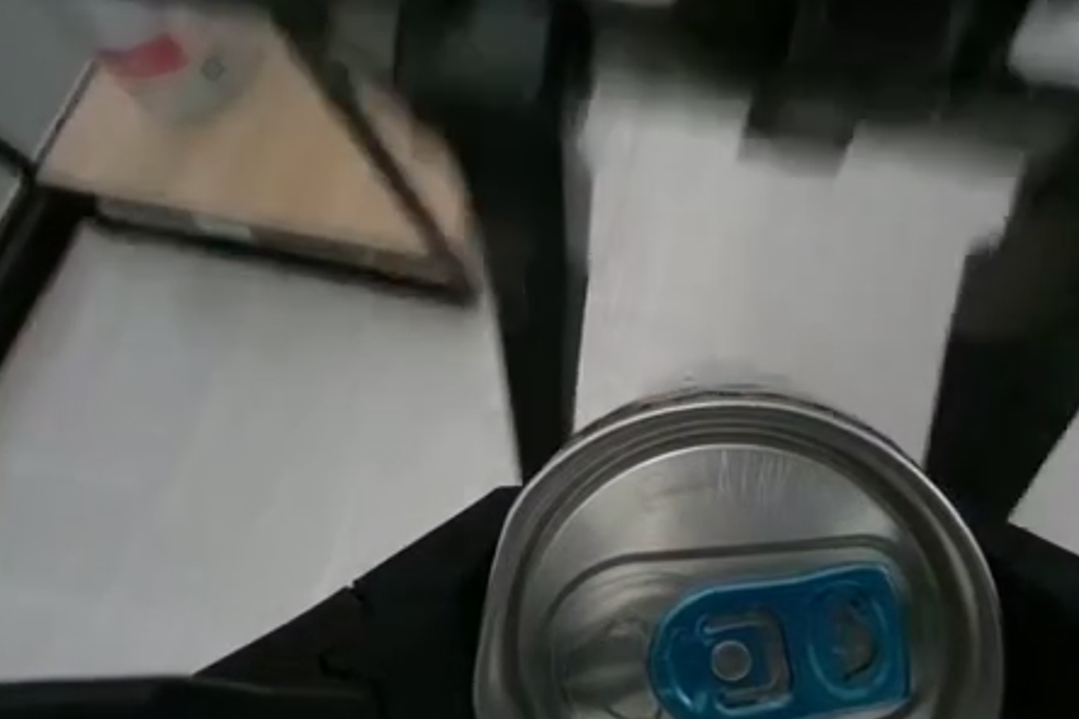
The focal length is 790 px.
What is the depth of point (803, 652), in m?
0.078
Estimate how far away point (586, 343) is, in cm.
35.9
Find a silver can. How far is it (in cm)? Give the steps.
Position in the image: (739, 652)
Edges: (487, 604), (995, 604)
Apparent size = 995 - 487 = 508 px
Actual size ≈ 5.2 cm
Distance = focal length * actual size / apparent size = 790 * 5.2 / 508 = 8.1 cm
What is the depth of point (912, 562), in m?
0.082
